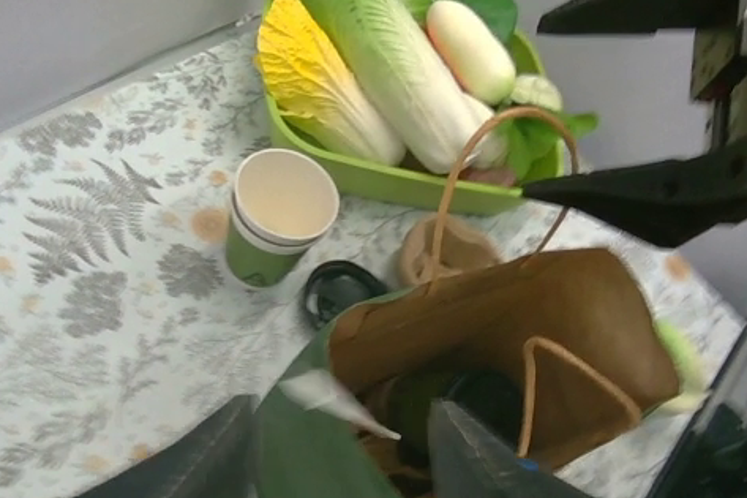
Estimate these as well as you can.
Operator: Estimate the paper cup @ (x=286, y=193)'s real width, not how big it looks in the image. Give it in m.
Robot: It measures about 0.089 meters.
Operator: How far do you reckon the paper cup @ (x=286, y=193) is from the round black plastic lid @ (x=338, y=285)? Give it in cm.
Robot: Best guess: 14.7 centimeters.
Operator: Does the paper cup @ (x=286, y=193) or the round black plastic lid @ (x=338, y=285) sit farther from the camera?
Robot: The more distant is the round black plastic lid.
